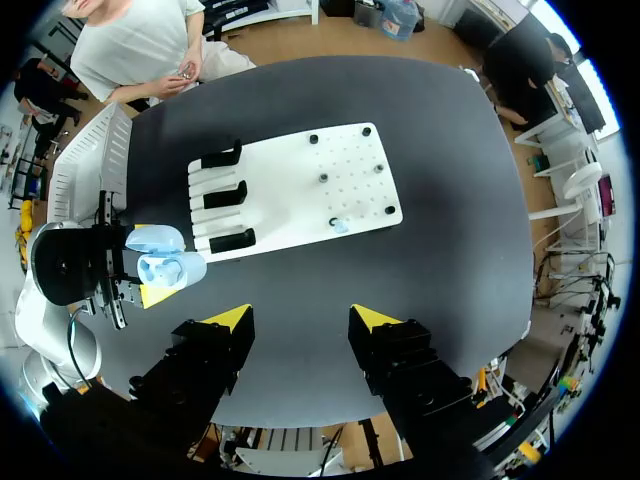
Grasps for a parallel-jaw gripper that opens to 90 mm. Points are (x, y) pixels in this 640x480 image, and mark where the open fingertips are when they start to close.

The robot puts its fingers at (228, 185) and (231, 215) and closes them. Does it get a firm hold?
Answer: Yes

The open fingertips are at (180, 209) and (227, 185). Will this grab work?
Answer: No

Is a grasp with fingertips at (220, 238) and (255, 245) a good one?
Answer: No

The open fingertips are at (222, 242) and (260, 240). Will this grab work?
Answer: No

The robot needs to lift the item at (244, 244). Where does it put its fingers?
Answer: [[234, 226], [239, 258]]

